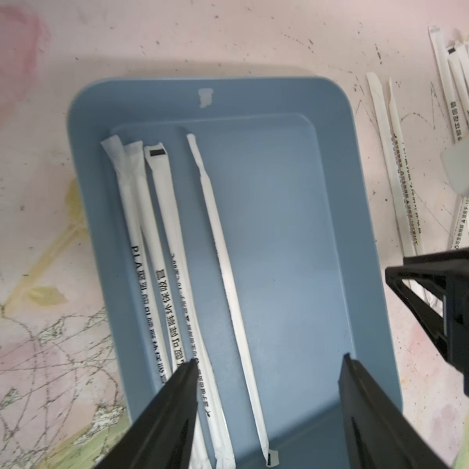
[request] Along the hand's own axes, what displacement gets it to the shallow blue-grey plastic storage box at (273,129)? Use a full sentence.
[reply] The fingertips will meet the shallow blue-grey plastic storage box at (273,129) after a gripper-frame move of 0.002 metres to the right, 0.059 metres up and 0.169 metres forward.
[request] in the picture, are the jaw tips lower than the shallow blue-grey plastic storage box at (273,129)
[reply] Yes.
